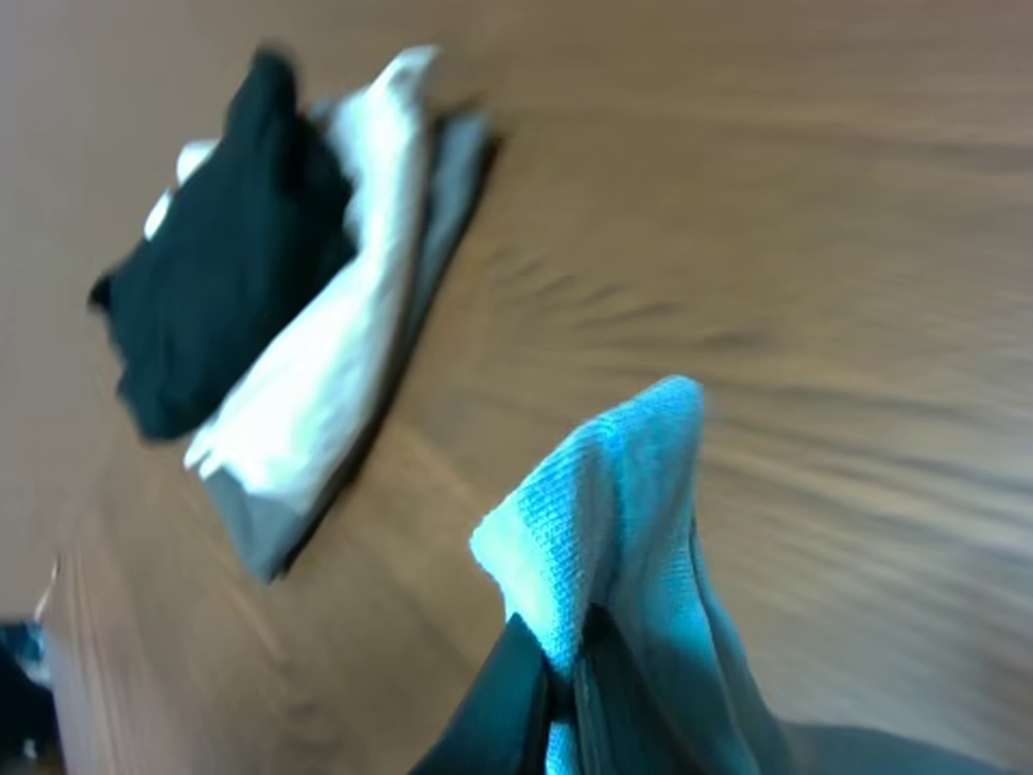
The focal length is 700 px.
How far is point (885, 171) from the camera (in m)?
0.264
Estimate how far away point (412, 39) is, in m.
0.561
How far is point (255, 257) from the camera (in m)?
0.398
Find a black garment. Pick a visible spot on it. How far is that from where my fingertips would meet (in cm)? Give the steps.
Where the fingertips would meet: at (558, 641), depth ~ 9.5 cm
Black garment: at (214, 283), depth ~ 41.6 cm
Forward = object depth - fingertip depth = 41.6 - 9.5 = 32.1 cm
Right of the fingertips ~ -20.7 cm
Down from the fingertips ~ -9.6 cm
Distance = sqrt(forward**2 + right**2 + down**2) = sqrt(32.1**2 + (-20.7)**2 + (-9.6)**2) = 39.4 cm
